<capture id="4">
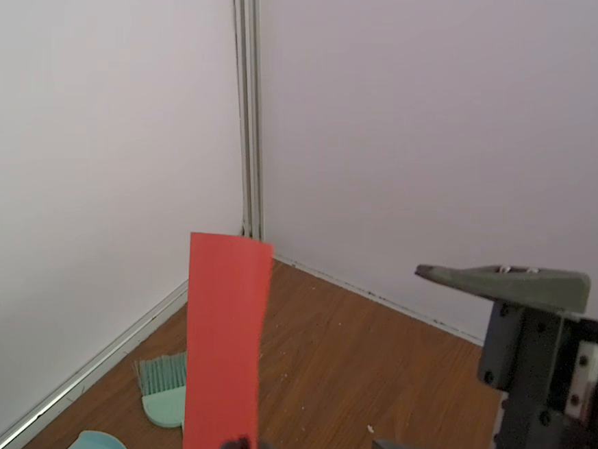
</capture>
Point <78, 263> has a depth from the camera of 60.5 cm.
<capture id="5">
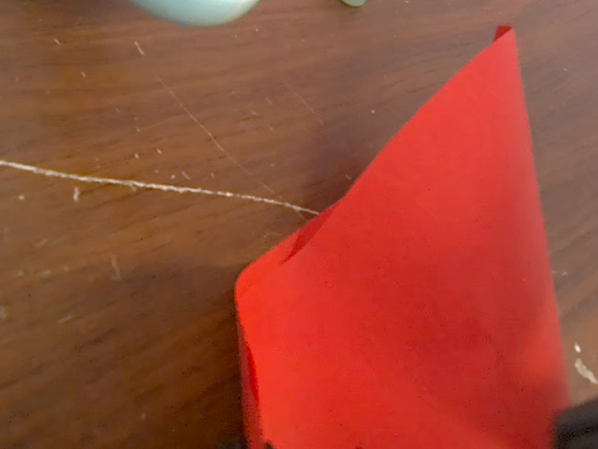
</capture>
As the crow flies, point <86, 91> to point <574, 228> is 21.1 cm.
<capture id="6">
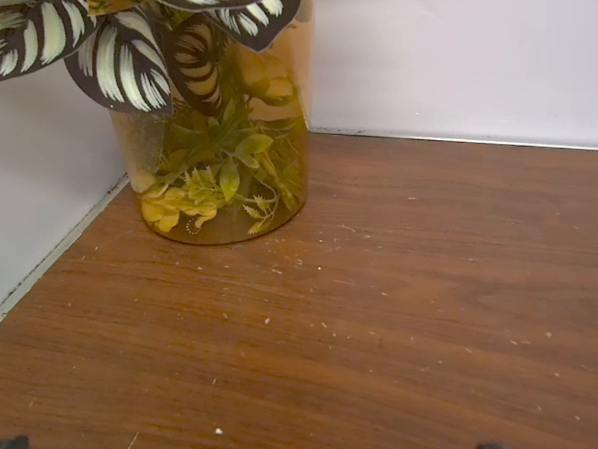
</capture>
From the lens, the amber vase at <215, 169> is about 31.7 cm away.
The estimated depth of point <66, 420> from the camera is 23.0 cm.
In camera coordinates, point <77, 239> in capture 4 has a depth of 59.1 cm.
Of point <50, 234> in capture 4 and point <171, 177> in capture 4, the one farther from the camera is point <171, 177> in capture 4.
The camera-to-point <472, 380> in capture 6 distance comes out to 25.6 cm.
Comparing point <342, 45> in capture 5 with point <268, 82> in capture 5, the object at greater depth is point <342, 45> in capture 5.
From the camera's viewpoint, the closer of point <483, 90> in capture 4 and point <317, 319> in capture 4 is point <483, 90> in capture 4.
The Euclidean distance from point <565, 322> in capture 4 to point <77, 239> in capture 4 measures 54.3 cm.
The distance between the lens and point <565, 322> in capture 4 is 28.4 cm.
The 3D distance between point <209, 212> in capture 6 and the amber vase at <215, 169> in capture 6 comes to 3.2 cm.
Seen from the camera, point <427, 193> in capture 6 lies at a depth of 38.7 cm.
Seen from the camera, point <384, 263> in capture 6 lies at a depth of 32.4 cm.
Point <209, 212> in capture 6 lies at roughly 33.0 cm from the camera.
